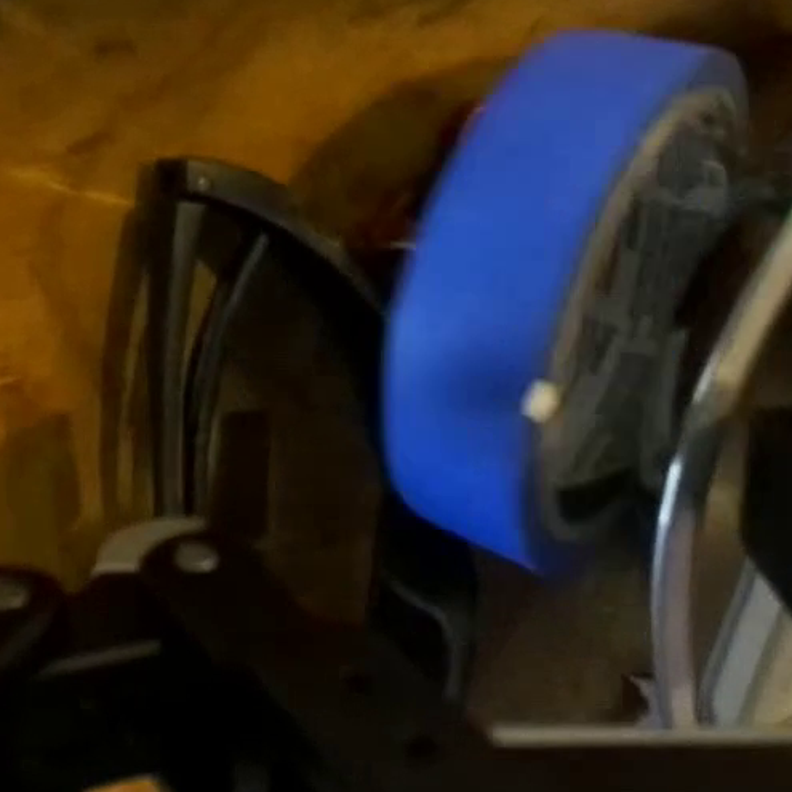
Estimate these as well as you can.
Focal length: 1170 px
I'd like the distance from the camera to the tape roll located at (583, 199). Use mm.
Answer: 164 millimetres
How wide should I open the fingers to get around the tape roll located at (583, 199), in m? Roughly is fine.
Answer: 0.04 metres
